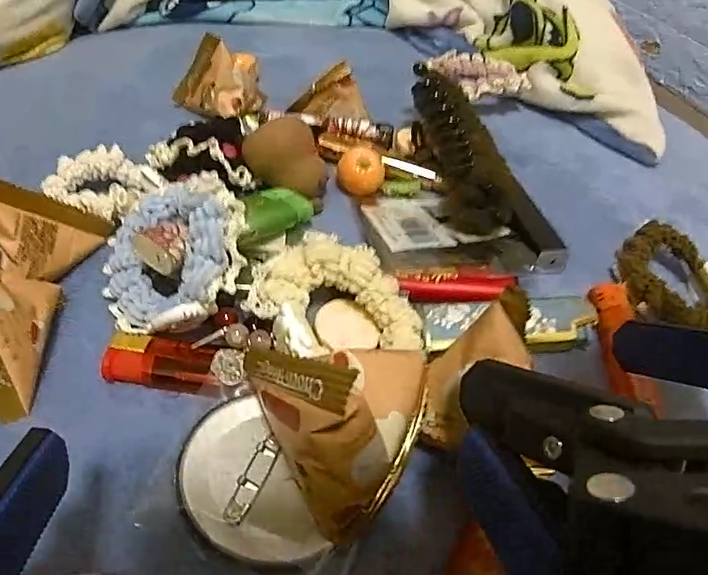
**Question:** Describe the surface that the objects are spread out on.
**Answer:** The objects are spread out on a blue surface that looks like fabric, such as a bed sheet.

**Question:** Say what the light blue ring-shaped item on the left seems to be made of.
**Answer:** It seems to be made of soft crocheted or knitted yarn.

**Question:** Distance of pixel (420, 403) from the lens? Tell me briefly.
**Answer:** Looks like 134 millimeters.

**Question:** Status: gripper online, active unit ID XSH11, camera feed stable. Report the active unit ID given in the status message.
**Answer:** The unit ID is XSH11.

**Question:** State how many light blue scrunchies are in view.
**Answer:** There is one light blue scrunchie.

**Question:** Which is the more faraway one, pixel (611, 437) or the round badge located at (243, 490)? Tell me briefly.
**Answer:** the round badge located at (243, 490)

